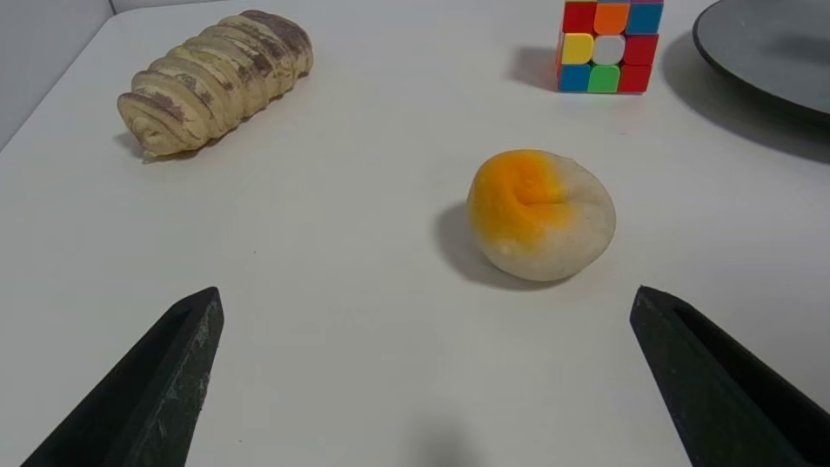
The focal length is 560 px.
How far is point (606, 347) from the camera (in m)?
0.22
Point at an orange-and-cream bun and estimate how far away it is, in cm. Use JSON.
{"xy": [541, 210], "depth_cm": 23.1}
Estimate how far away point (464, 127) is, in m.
0.34
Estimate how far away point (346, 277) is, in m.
0.26
